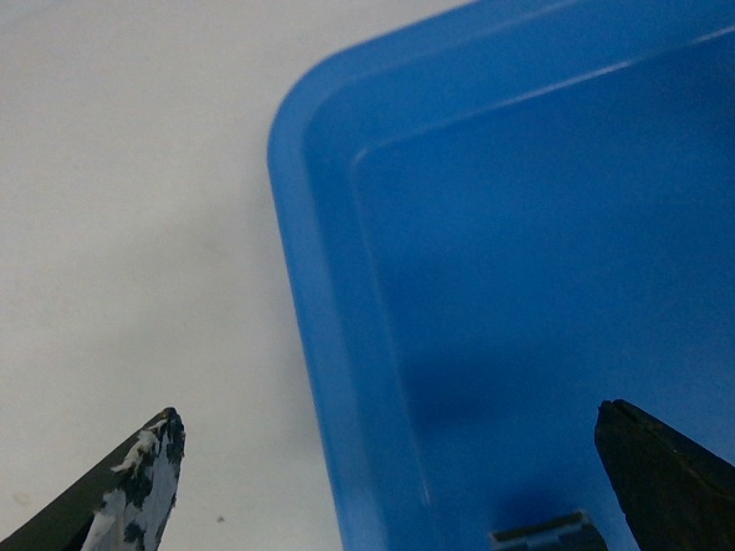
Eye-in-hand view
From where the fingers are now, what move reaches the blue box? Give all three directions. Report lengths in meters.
Right 0.049 m; up 0.021 m; forward 0.109 m
